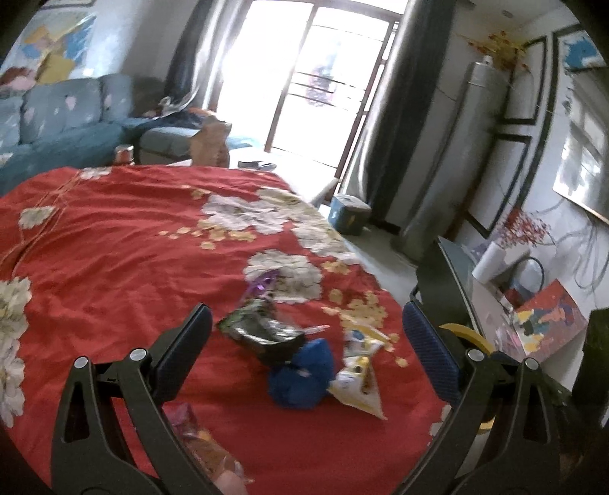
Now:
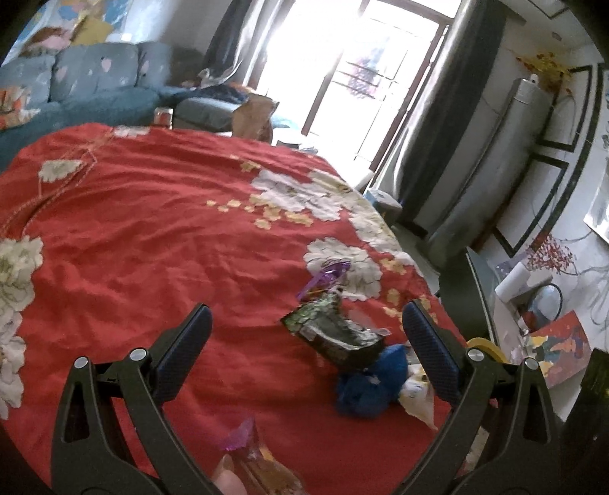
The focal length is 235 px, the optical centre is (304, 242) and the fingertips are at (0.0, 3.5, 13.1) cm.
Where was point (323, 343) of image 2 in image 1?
[247, 341]
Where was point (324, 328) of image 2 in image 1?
[247, 328]
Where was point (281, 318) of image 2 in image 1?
[216, 323]
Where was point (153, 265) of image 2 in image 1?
[117, 291]
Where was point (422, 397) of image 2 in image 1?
[356, 388]
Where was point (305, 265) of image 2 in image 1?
[244, 277]
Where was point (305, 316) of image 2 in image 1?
[233, 320]
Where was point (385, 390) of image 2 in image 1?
[315, 382]
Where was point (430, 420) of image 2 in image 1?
[377, 410]
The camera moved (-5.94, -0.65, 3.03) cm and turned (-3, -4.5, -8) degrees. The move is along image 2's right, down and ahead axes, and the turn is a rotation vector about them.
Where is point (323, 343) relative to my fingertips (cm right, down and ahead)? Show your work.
Match in image 1: (247, 341)
Lens distortion: too large to triangulate
Estimated depth: about 16.0 cm
Right of the camera: about 1.4 cm
Down from the camera: about 7.4 cm
Offset = (right, down, depth) - fingertips = (1.4, 7.4, 16.0) - (0.0, 3.5, 13.1) = (1.4, 3.9, 2.9) cm
Between the fingers? no
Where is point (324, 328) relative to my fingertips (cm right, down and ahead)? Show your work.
Match in image 1: (247, 328)
Lens distortion: too large to triangulate
Estimated depth: about 17.0 cm
Right of the camera: about 1.5 cm
Down from the camera: about 6.5 cm
Offset = (right, down, depth) - fingertips = (1.5, 6.5, 17.0) - (0.0, 3.5, 13.1) = (1.5, 3.0, 3.9) cm
Between the fingers? no
